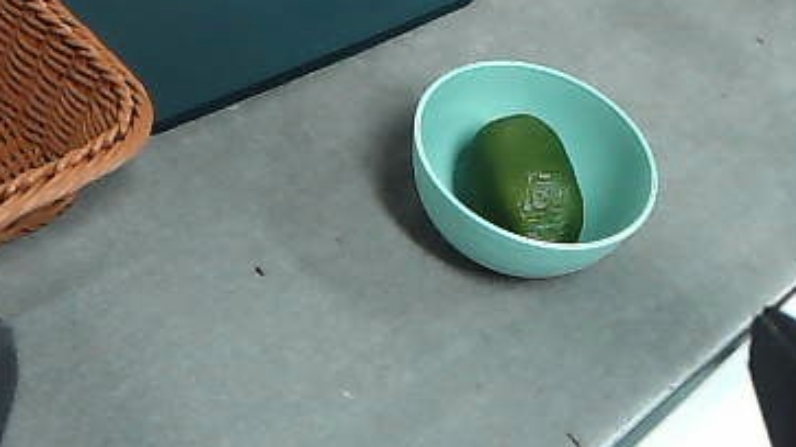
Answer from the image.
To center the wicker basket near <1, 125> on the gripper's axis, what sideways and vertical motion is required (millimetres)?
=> Left by 185 millimetres, then down by 106 millimetres.
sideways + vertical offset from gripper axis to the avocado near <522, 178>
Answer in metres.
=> Right by 0.064 metres, then down by 0.130 metres.
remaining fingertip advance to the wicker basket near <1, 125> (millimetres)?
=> About 336 millimetres.
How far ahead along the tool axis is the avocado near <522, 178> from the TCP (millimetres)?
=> About 327 millimetres.
